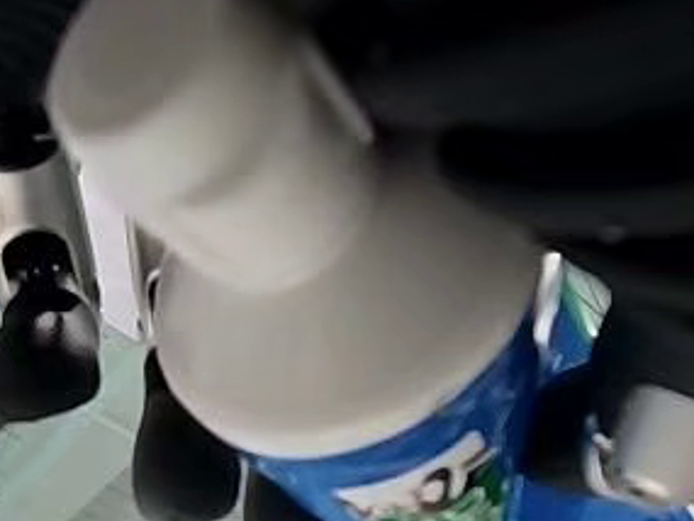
- What's the z-distance of the spot at pixel 668,317 from the camera (metres)?
= 0.069
- Checking: how far is the spot at pixel 381,239 from my camera right now (metres)?
= 0.077
- Give an estimate of the distance between the spot at pixel 310,293 and the spot at pixel 668,317. Measure in metres.
= 0.033
- Quick one: the spot at pixel 232,142 nearer the lens than the spot at pixel 658,497? Return a boolean.
= true
- Quick check: how far is the spot at pixel 658,497 from the spot at pixel 337,490 (metres)?
= 0.039
